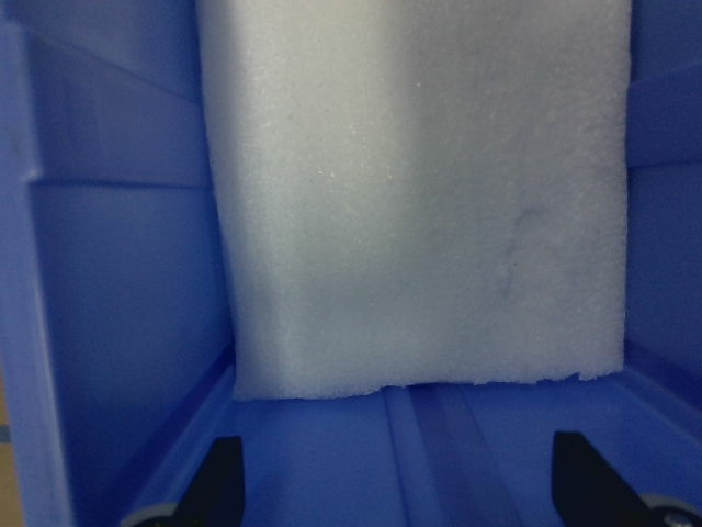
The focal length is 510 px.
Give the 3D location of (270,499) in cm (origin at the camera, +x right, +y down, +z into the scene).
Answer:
(-2.6, 7.1, 15.5)

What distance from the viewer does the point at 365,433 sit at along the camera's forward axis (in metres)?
0.188

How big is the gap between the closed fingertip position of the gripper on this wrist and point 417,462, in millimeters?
14

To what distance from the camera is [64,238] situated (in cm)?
11.0

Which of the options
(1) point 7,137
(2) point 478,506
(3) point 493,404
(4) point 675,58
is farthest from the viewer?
(3) point 493,404

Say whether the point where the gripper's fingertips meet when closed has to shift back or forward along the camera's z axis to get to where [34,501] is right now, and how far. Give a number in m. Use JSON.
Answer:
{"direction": "back", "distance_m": 0.053}

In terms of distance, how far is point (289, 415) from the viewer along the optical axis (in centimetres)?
20.4

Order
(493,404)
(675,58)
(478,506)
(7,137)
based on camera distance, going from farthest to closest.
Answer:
(493,404)
(675,58)
(478,506)
(7,137)

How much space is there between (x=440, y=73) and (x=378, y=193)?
2.07 inches

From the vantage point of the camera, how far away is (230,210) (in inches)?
8.10

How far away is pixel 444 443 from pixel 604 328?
89 millimetres

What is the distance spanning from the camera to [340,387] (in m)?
0.215

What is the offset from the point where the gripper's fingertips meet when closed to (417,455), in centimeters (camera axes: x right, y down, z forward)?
(0.9, 0.7, 1.2)

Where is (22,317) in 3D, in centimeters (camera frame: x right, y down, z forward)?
(-6.7, 1.1, 10.2)

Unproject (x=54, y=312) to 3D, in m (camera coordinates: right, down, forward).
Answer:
(-0.062, 0.010, 0.106)

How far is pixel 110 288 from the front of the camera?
0.128m

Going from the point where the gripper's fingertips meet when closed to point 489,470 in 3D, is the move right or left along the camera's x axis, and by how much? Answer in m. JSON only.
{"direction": "right", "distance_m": 0.031}

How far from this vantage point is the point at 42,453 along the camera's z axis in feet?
0.347

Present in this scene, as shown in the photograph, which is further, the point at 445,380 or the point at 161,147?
the point at 445,380

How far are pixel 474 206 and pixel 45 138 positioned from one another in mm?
152

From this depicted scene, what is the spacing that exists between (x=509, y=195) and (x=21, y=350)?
0.172 meters

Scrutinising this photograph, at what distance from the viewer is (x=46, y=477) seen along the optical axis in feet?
0.349

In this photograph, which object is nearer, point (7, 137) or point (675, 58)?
point (7, 137)

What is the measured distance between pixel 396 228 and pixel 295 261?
0.142 ft

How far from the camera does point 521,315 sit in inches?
8.35

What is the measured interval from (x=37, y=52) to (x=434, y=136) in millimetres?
139
